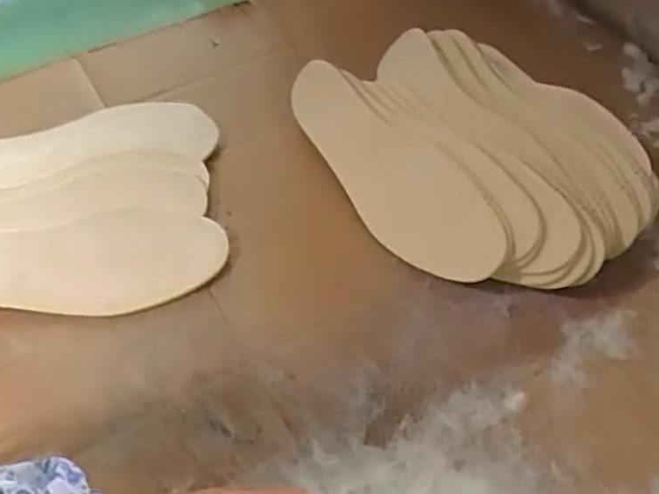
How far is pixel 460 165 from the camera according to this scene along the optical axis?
1.646 ft

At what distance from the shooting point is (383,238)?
0.55 meters

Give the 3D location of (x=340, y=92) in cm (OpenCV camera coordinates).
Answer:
(1.1, -14.2, 57.4)

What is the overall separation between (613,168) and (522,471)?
0.889 feet

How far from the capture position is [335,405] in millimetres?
468

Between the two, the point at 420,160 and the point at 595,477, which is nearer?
the point at 595,477

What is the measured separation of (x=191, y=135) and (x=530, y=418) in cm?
39.3

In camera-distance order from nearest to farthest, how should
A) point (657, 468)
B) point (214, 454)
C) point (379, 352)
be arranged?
point (657, 468), point (214, 454), point (379, 352)

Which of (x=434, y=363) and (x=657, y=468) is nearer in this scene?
(x=657, y=468)

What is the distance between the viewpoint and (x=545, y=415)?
1.321ft

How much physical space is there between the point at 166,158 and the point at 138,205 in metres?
0.06

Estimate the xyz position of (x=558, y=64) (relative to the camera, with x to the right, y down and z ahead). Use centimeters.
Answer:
(28.0, -22.2, 74.8)

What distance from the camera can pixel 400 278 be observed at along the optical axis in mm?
530

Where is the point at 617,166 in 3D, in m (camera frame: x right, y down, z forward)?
(0.245, -0.069, 0.518)

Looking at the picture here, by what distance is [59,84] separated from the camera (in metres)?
0.67

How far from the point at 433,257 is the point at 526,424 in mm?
163

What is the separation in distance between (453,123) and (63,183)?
0.35 metres

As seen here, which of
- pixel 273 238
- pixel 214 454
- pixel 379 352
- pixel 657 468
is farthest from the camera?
pixel 273 238

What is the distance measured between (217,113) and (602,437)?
0.46 meters

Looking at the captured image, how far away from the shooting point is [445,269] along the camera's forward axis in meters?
0.51

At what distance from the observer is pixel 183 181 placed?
0.56 m

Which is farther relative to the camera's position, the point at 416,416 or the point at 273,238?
the point at 273,238

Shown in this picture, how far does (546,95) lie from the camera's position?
0.54 meters
